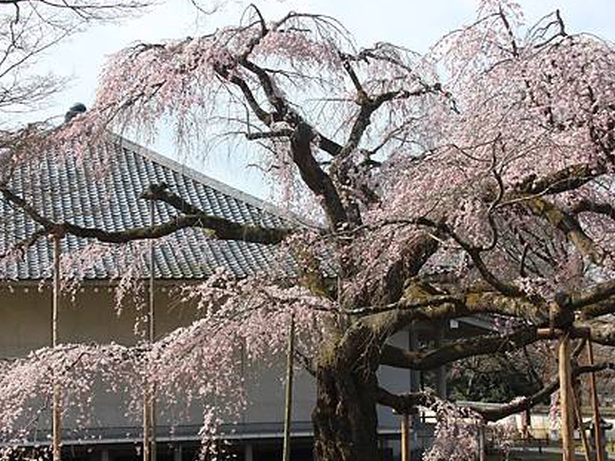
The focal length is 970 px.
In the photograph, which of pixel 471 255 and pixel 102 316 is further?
pixel 102 316

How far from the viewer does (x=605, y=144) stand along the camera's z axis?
372 inches

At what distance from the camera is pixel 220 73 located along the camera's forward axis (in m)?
12.4

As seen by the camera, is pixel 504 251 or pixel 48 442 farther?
pixel 48 442

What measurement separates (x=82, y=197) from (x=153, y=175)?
184cm

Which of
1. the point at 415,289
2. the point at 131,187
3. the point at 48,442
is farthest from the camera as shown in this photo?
the point at 131,187

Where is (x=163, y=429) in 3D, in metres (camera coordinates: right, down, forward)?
(-2.68, 3.71, 17.87)

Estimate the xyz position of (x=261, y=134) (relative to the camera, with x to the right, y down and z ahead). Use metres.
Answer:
(-0.62, -1.31, 13.12)

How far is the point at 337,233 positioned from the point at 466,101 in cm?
206

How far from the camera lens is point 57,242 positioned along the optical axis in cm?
1373

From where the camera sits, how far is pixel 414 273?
12198 millimetres

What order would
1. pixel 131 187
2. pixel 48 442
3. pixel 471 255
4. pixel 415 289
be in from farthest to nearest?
1. pixel 131 187
2. pixel 48 442
3. pixel 415 289
4. pixel 471 255

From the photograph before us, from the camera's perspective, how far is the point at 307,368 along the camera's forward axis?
1346cm

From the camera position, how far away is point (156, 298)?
18058mm

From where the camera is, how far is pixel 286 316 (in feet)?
36.1

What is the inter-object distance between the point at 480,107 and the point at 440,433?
161 inches

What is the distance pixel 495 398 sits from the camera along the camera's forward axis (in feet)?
106

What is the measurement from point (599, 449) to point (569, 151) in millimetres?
9374

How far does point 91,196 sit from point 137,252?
5908mm

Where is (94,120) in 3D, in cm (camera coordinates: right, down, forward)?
(-275, -141, 1238)

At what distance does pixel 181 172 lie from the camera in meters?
21.7

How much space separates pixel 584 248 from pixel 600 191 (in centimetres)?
121

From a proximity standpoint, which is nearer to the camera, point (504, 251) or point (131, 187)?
point (504, 251)
